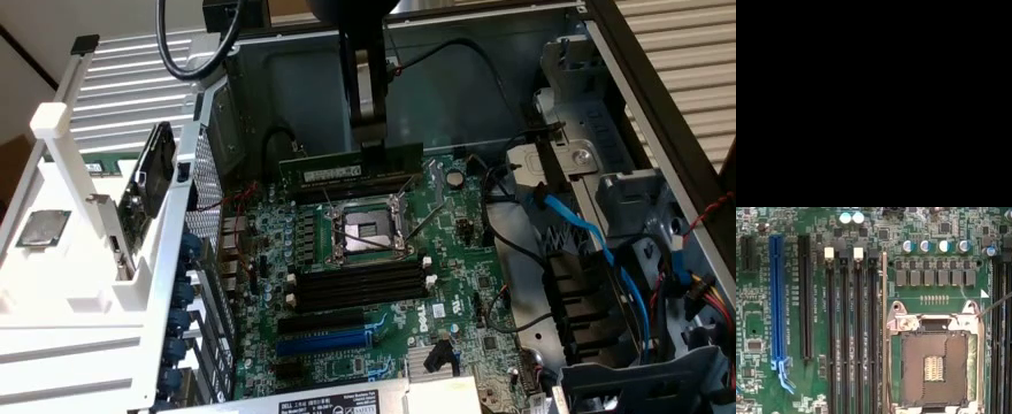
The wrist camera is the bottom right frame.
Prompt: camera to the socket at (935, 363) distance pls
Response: 29.0 centimetres.

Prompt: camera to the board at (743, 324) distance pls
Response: 27.7 centimetres.

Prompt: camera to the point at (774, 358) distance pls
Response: 27.3 centimetres.

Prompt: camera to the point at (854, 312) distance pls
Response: 28.1 centimetres.

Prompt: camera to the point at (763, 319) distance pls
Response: 27.8 centimetres.

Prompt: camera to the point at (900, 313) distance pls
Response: 28.5 centimetres.

